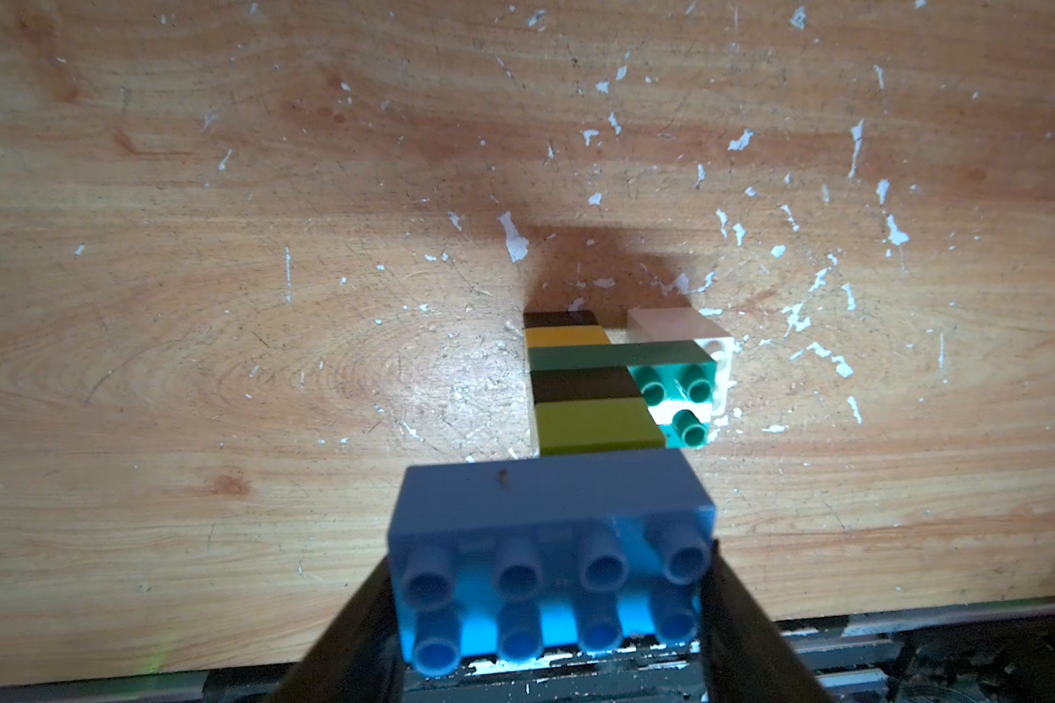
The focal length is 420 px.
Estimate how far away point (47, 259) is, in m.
0.161
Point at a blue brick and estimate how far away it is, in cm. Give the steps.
Pixel: (543, 553)
Edges: (391, 573), (708, 549)
Size in pixels = √((708 - 391)² + (573 - 549)²) = 318 px
Actual size ≈ 5.8 cm
Distance = focal length · actual size / size in pixels = 420 · 5.8 / 318 = 7.7 cm
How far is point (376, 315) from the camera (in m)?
0.182
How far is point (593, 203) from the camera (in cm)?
17.7
